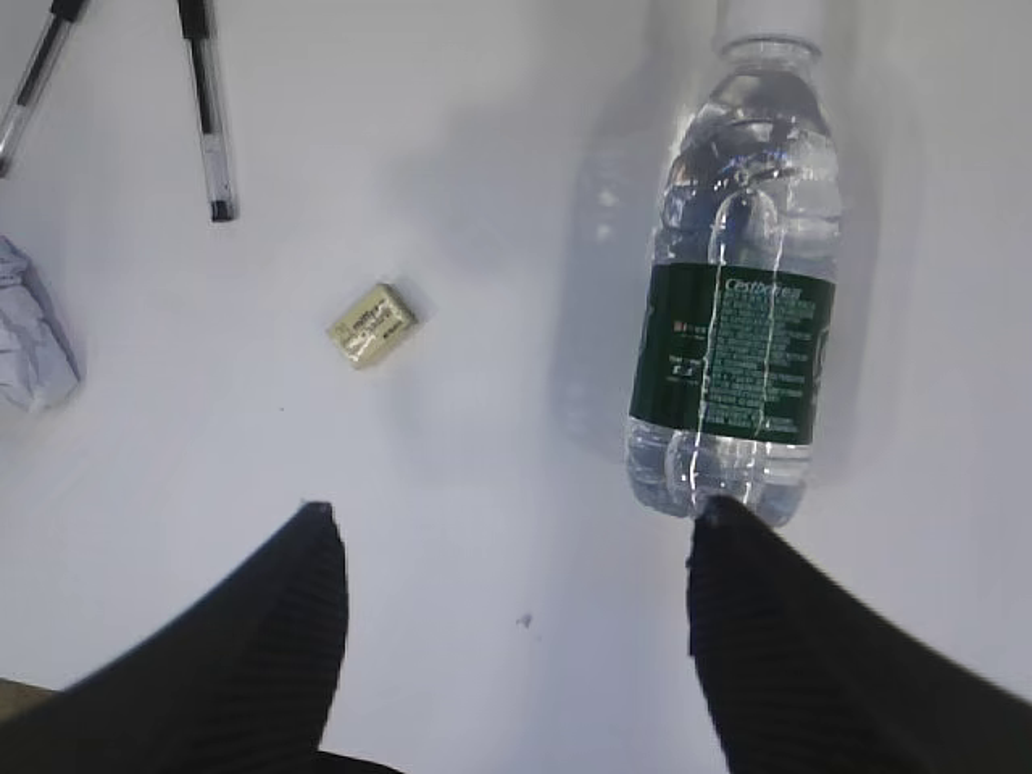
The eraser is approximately 1.3 inches in width.
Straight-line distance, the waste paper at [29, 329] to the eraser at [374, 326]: 6.6 inches.
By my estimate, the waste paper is 14.3 inches from the camera.
